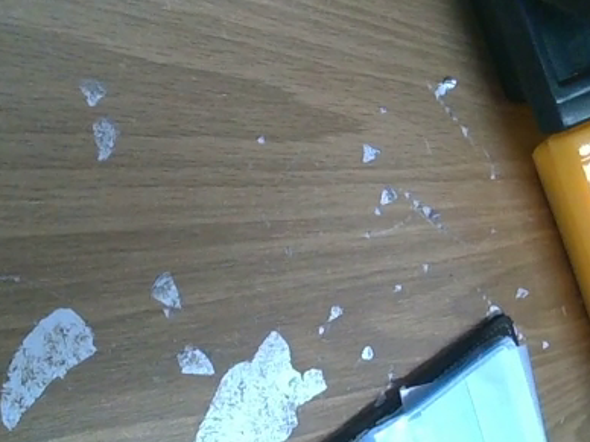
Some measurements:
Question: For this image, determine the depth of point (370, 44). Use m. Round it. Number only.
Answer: 0.20

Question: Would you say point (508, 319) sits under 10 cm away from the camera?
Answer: no

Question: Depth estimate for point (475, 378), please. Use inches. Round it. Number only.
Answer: 8

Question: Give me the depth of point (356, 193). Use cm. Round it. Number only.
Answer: 19

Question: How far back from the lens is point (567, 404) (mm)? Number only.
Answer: 246

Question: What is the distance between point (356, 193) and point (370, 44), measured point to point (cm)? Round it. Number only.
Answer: 5

